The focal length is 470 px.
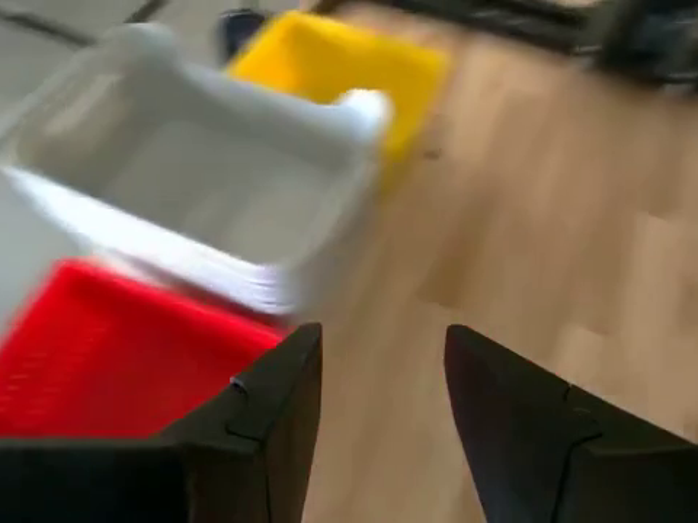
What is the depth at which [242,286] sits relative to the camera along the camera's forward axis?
0.247 m

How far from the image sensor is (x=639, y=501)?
4.7cm

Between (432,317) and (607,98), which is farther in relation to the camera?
(607,98)

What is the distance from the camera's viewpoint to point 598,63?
544mm

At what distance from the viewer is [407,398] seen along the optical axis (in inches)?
13.85

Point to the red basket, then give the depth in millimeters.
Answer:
(99, 356), 332 millimeters

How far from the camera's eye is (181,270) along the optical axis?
26.7cm

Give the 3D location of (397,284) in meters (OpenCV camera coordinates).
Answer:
(0.042, 0.019, 0.403)

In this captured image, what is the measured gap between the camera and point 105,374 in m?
0.335

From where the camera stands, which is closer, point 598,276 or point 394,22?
point 598,276

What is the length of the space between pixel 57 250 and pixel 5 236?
0.185 m

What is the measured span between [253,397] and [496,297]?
1.162 feet

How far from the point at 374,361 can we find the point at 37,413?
230 mm

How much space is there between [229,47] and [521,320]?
437 millimetres

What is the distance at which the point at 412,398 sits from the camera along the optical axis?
35.2cm

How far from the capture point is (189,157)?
1.197 ft

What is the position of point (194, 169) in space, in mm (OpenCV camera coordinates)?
(-119, -71, 362)

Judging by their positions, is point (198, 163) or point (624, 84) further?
point (624, 84)
